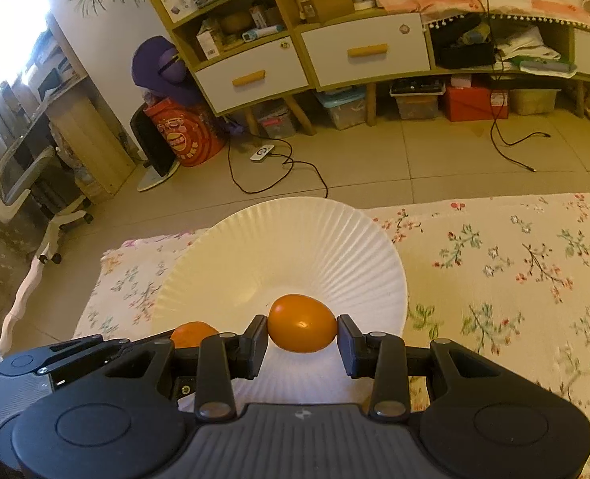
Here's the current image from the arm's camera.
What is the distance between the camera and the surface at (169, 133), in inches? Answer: 45 in
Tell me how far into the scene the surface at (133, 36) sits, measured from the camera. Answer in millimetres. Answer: 991 mm
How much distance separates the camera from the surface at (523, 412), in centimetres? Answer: 4 cm
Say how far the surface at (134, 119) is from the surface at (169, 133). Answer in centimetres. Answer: 17 cm
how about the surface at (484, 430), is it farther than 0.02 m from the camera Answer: Yes
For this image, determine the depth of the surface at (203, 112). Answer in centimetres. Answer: 115 cm
